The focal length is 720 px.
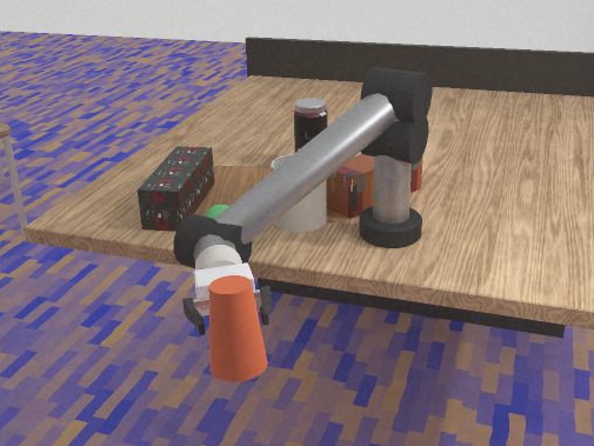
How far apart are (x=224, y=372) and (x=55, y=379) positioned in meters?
1.408

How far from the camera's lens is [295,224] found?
1.184m

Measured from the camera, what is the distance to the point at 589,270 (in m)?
1.061

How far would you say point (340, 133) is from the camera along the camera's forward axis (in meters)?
1.034

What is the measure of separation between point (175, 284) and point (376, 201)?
1.491 m

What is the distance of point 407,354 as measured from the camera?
2109 mm

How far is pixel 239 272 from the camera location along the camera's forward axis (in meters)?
0.891

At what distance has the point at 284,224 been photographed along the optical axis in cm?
119.3

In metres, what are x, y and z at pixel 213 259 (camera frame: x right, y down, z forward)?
(-0.106, 0.046, 0.908)

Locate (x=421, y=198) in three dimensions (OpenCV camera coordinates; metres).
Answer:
(0.226, -0.045, 1.303)

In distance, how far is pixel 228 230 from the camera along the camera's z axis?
0.987 m

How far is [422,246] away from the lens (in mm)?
1137

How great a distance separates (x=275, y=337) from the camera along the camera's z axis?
2.201 meters

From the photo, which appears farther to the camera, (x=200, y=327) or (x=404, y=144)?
(x=404, y=144)

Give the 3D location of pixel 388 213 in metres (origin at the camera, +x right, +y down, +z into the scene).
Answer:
(0.144, -0.015, 1.127)

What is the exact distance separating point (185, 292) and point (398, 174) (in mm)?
1483

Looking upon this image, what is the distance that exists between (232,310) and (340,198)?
502 mm

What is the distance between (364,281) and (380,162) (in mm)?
185

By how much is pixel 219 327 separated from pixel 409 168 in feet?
1.512
